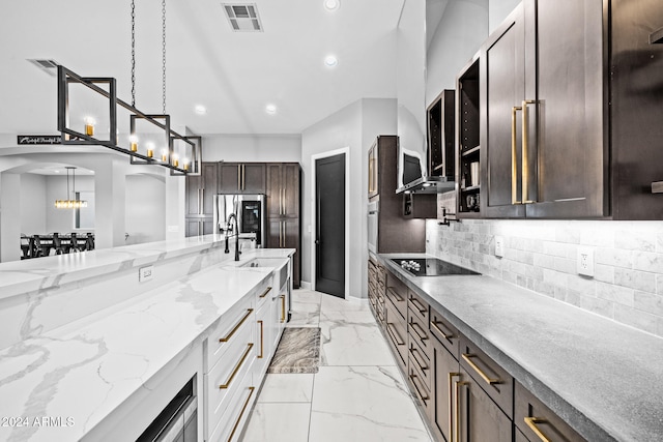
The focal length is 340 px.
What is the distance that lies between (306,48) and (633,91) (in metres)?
3.65

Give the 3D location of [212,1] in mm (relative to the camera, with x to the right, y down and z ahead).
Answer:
(-1109, -2054, 3133)

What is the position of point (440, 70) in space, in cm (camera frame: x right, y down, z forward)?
(80, -111, 247)

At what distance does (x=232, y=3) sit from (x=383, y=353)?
12.0 ft

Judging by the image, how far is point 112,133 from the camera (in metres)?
2.27

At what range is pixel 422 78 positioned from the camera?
109 inches

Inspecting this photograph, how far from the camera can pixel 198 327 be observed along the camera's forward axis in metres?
1.32

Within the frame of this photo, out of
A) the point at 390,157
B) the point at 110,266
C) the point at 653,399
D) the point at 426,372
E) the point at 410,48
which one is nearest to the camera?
the point at 653,399

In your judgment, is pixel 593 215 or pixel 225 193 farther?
pixel 225 193

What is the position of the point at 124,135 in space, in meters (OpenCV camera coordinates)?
(-4.39, -1.83, 7.12)

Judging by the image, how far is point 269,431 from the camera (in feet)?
6.84

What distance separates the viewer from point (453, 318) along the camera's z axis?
4.78 ft

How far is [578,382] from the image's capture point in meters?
0.85

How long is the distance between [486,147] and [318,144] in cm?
468

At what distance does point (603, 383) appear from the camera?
85cm

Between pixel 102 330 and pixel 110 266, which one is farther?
pixel 110 266

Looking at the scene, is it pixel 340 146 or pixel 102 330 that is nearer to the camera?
pixel 102 330

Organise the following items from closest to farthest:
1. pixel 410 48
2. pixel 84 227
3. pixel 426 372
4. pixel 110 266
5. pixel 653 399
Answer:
pixel 653 399 < pixel 110 266 < pixel 426 372 < pixel 410 48 < pixel 84 227

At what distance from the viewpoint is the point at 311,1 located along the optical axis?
3.19 metres

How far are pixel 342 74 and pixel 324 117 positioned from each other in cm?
146

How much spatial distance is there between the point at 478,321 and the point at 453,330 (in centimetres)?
21

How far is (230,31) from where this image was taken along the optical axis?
11.8 feet

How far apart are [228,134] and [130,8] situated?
145 inches
